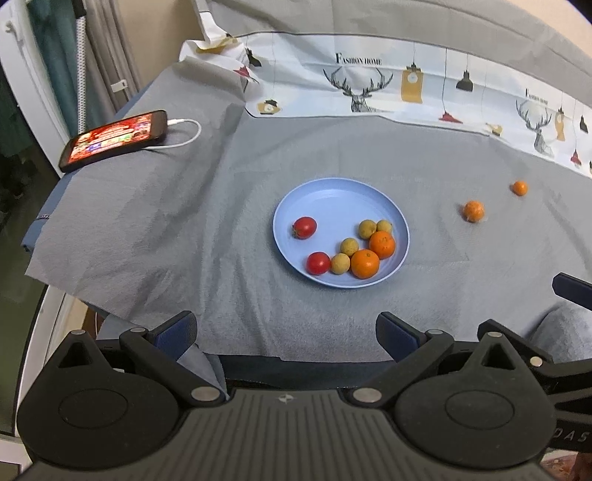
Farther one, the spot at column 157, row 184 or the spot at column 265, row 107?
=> Of the spot at column 157, row 184 and the spot at column 265, row 107, the more distant from the viewpoint is the spot at column 265, row 107.
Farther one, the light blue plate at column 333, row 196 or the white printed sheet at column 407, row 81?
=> Of the light blue plate at column 333, row 196 and the white printed sheet at column 407, row 81, the more distant from the viewpoint is the white printed sheet.
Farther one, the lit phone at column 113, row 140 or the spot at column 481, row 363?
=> Of the lit phone at column 113, row 140 and the spot at column 481, row 363, the more distant from the viewpoint is the lit phone at column 113, row 140.
